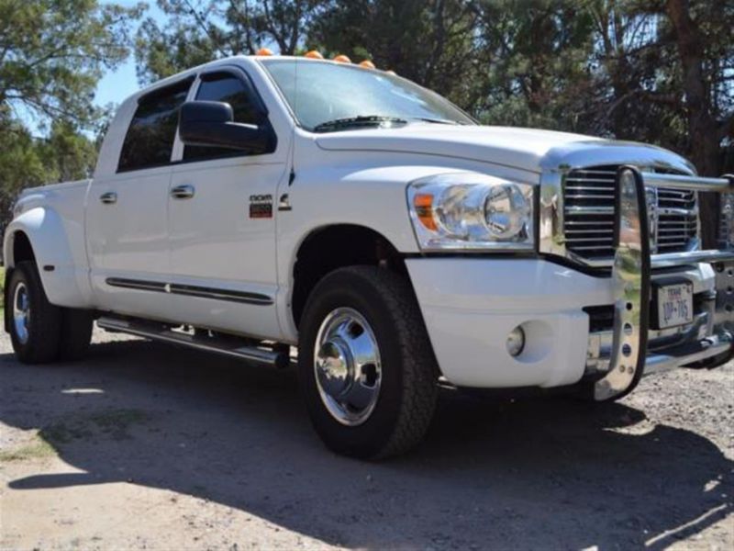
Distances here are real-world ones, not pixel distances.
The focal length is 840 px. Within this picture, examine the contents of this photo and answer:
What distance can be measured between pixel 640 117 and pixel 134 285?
37.0ft

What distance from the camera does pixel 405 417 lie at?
153 inches

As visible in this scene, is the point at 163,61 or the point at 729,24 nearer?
the point at 729,24

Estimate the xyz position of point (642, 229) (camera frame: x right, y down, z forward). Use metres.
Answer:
(1.20, -0.20, 3.68)

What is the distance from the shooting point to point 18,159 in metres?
21.8

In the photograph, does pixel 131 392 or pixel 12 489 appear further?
pixel 131 392

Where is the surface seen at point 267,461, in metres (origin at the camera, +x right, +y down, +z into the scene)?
(-0.51, 0.94, 4.29)

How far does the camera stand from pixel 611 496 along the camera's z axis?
12.5 ft

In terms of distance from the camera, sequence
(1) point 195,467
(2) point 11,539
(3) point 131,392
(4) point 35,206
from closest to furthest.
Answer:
(2) point 11,539, (1) point 195,467, (3) point 131,392, (4) point 35,206

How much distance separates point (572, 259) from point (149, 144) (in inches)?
139

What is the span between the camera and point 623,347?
3.70 meters

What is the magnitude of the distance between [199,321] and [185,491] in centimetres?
173

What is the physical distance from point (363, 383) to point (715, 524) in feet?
5.49

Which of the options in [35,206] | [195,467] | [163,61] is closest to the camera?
[195,467]

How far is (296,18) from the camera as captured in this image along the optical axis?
22953 millimetres

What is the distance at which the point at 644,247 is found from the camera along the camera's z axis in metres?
3.69

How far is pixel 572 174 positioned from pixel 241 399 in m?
2.89

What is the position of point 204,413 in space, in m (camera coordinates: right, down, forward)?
(-1.02, 0.87, 5.30)

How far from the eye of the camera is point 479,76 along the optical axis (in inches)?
835

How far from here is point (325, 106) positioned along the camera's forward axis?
16.1 feet

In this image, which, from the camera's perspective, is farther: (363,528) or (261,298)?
(261,298)

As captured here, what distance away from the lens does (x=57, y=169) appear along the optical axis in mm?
23406

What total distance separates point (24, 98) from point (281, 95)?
1767 centimetres
